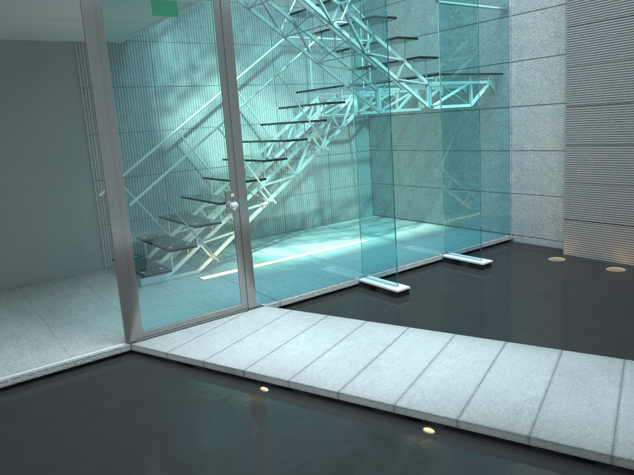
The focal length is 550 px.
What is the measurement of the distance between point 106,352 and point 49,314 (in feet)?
3.26

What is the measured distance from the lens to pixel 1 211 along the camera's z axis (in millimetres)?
4477

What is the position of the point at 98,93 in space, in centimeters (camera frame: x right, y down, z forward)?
(-117, -67, 295)

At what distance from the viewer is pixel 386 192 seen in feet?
12.6

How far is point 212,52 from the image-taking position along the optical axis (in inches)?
130

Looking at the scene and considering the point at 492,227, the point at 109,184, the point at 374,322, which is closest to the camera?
the point at 109,184

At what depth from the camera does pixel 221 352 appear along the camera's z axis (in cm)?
297

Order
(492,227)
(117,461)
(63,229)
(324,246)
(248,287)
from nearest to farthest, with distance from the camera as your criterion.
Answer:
(117,461), (248,287), (324,246), (63,229), (492,227)

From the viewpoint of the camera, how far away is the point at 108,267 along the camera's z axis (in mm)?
5015

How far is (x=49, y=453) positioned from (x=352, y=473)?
48.9 inches

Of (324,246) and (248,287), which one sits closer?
(248,287)

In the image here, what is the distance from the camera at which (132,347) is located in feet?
10.4

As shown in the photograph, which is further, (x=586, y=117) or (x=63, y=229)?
(x=63, y=229)

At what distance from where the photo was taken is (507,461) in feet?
6.51

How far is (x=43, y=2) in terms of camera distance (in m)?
3.28

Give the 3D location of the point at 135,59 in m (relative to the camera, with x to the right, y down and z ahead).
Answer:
(-1.01, -0.88, 3.05)

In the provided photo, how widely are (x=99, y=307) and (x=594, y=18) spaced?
4265 millimetres

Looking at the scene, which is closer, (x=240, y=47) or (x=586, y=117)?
(x=240, y=47)

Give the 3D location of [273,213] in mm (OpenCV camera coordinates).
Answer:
(-293, -32, 3681)

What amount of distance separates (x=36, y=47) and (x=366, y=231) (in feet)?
10.1

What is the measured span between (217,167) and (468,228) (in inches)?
86.4

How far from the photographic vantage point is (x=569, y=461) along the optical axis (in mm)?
1964

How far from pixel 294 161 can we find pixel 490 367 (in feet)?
6.10
